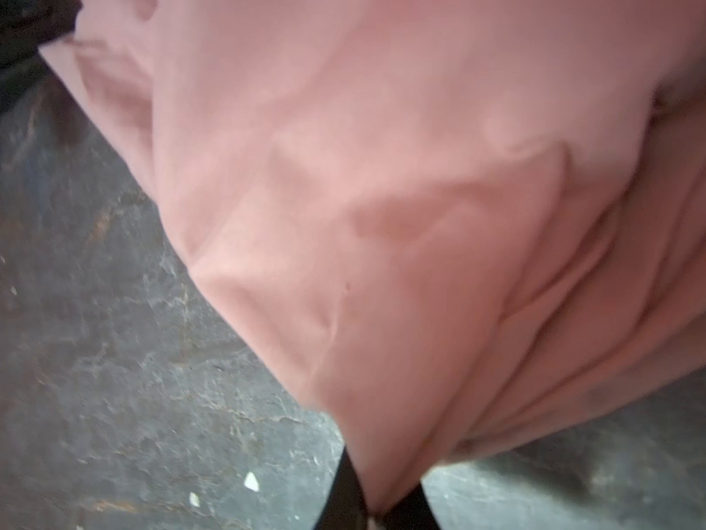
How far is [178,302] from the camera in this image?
0.545ft

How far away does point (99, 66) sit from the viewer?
0.516ft

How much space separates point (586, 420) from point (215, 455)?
167 mm

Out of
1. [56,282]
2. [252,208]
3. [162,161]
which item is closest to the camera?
[252,208]

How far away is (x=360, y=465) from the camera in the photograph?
0.071m

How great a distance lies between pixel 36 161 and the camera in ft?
0.753

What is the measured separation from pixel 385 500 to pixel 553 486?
2.52 inches

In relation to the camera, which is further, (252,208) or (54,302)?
(54,302)

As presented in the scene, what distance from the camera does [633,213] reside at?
0.074m

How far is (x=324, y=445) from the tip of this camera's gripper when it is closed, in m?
0.044

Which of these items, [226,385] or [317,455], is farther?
[226,385]

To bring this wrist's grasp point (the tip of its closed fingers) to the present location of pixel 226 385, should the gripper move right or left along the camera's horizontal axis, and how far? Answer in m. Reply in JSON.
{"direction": "left", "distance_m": 0.068}

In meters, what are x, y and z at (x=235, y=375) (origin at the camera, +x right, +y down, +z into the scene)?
(-0.057, 0.050, 0.150)

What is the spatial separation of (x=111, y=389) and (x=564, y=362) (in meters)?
0.252

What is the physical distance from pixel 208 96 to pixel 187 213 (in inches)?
1.98

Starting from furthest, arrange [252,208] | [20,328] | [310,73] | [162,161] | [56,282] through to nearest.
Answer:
[20,328], [56,282], [162,161], [252,208], [310,73]

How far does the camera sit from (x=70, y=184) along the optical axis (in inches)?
8.25

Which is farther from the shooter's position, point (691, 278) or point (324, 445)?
point (324, 445)

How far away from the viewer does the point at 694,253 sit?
0.228 ft

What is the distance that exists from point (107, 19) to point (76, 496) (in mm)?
299

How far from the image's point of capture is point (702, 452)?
73 mm

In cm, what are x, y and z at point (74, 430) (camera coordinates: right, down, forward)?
(-20.1, 11.2, 23.1)

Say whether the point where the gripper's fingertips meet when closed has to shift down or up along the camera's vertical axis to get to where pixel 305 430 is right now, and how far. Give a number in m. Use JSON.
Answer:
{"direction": "down", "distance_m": 0.019}

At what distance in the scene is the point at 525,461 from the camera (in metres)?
0.093

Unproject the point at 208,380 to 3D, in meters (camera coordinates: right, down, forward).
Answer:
(-0.074, 0.055, 0.160)

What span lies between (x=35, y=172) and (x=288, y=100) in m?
0.245

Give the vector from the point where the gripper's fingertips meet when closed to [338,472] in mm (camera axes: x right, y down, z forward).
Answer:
(-8, -4, -26)
